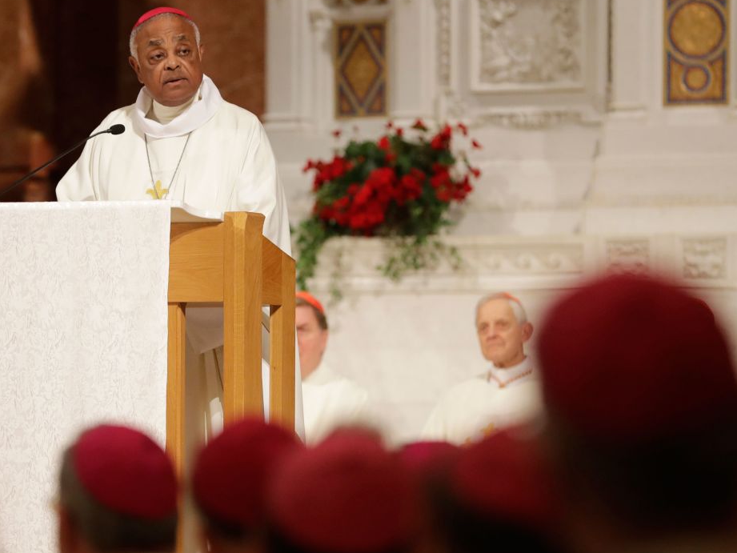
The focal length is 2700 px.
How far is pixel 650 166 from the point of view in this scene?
16072 millimetres

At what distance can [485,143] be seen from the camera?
1724 cm

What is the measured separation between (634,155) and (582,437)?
546 inches

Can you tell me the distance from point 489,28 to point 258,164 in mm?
7879

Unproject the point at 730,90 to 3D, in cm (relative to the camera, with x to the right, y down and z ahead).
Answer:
(221, -113, 1646)

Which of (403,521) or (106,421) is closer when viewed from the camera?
(403,521)

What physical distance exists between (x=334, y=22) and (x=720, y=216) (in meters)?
3.62

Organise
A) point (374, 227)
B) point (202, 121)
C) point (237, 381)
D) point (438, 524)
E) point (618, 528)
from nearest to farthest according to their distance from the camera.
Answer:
point (618, 528), point (438, 524), point (237, 381), point (202, 121), point (374, 227)

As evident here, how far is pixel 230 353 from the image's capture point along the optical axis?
25.0 feet

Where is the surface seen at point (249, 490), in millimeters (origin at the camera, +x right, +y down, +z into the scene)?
(-149, 268, 3379)

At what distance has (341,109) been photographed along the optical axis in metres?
18.1

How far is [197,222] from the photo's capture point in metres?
7.89

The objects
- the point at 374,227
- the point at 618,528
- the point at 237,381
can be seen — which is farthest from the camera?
the point at 374,227

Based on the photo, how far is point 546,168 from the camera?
16990 mm

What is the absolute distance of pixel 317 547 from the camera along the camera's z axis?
2.71m

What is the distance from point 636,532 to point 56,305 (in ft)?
18.5

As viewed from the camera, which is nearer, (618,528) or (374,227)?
(618,528)

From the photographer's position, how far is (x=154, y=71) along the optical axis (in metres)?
9.83

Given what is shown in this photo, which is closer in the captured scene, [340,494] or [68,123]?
[340,494]

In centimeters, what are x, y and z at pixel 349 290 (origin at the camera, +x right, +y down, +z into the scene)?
(-11, 8, 1498)

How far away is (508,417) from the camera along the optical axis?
38.2 feet

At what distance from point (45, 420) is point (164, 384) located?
0.39 metres

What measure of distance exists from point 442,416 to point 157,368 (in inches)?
189
